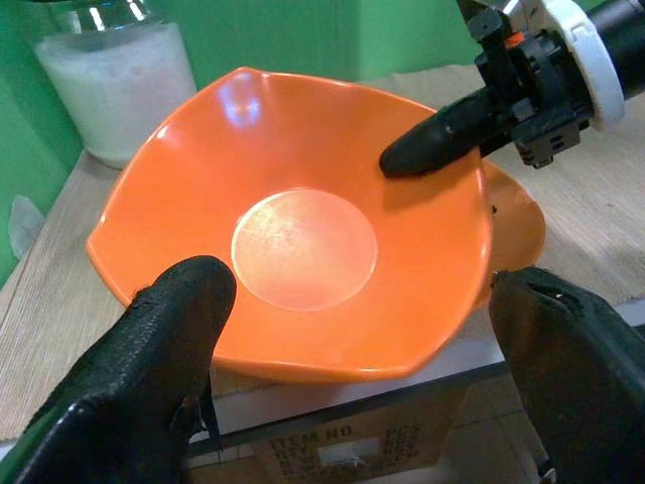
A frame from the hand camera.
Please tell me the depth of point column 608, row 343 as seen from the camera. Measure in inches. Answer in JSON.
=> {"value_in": 2.5}
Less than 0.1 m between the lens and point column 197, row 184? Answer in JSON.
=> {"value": false}
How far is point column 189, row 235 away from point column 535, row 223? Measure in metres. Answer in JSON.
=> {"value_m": 0.210}
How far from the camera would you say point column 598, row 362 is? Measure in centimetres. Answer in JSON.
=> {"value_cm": 6.4}
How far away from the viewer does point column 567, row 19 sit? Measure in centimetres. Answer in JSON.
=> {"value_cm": 16.6}
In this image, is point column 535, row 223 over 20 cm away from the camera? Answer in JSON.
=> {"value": true}
